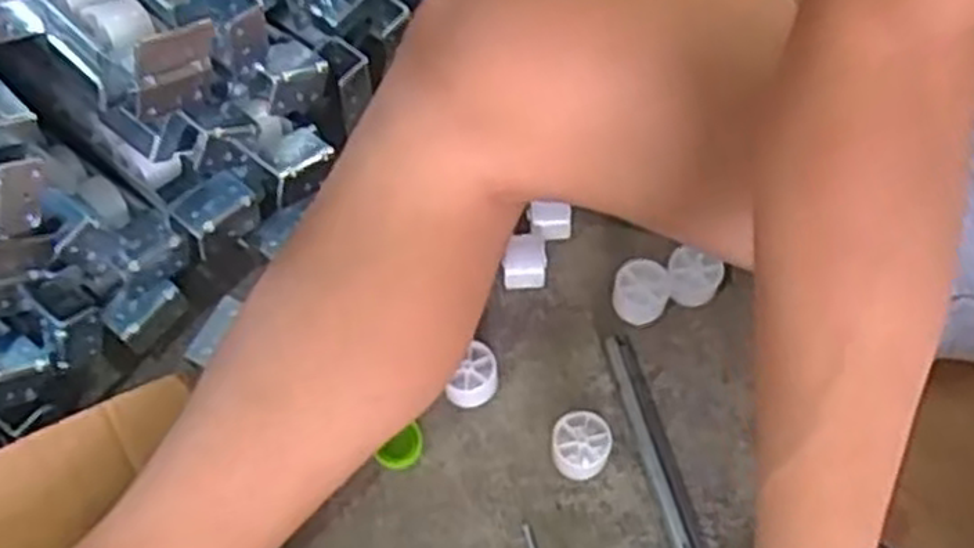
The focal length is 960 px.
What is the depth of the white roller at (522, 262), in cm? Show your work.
Opposite edges: (524, 233), (524, 289)
Actual size: about 3.6 cm
Apparent size = 289 - 233 = 56 px
Depth = focal length * actual size / apparent size = 960 * 3.6 / 56 = 61.7 cm
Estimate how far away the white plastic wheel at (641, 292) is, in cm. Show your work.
Opposite edges: (641, 257), (641, 326)
Actual size: about 4.4 cm
Apparent size = 326 - 257 = 69 px
Depth = focal length * actual size / apparent size = 960 * 4.4 / 69 = 61.2 cm
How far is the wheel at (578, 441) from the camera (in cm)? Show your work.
Opposite edges: (581, 410), (581, 481)
Actual size: about 4.1 cm
Apparent size = 481 - 410 = 71 px
Depth = focal length * actual size / apparent size = 960 * 4.1 / 71 = 55.4 cm
